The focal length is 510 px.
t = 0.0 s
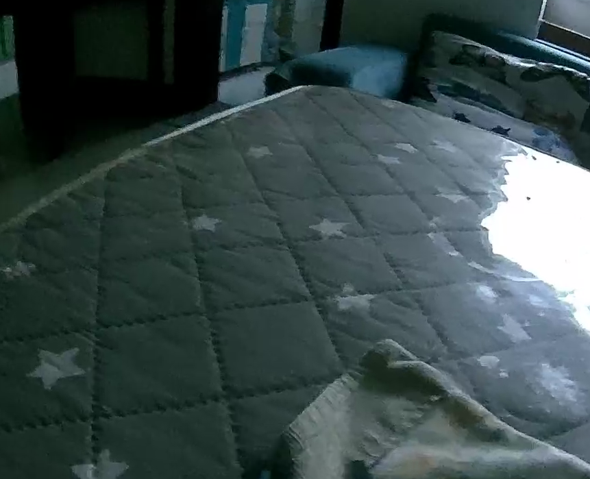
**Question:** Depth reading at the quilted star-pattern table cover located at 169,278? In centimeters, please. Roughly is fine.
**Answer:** 26 centimetres

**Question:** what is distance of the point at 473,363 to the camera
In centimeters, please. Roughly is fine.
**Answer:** 23 centimetres

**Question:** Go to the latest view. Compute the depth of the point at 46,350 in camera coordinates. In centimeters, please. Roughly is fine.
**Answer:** 21 centimetres

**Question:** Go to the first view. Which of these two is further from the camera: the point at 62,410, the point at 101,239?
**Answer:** The point at 101,239

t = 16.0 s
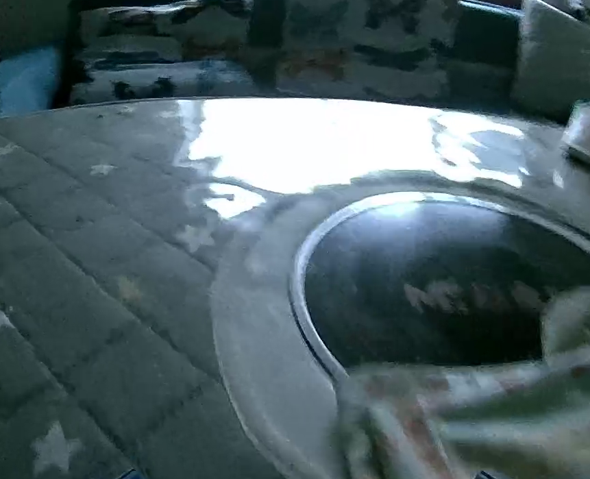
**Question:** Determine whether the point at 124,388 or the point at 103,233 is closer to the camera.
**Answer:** The point at 124,388

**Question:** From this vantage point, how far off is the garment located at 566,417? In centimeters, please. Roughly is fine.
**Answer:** 18 centimetres

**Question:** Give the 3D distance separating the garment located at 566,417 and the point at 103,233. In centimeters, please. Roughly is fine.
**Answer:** 28 centimetres

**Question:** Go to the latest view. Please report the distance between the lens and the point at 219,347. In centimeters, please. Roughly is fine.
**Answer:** 23 centimetres

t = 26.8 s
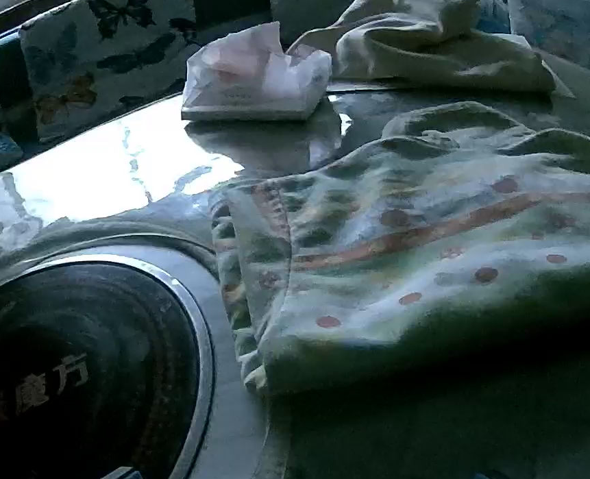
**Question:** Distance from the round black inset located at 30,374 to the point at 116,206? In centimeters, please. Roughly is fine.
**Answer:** 15 centimetres

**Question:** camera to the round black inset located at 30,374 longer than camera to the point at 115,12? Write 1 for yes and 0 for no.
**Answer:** 0

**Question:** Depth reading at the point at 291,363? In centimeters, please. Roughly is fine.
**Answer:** 18 centimetres

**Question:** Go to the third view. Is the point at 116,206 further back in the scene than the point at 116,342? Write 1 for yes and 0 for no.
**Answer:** 1

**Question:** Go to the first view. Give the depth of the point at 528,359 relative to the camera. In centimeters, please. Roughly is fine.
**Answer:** 23 centimetres

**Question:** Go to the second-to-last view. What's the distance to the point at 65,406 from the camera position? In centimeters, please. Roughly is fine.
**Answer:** 20 centimetres

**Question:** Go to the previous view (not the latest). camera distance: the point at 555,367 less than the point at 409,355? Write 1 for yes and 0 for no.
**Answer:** 1

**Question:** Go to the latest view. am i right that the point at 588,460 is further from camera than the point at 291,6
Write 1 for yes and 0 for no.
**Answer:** 0

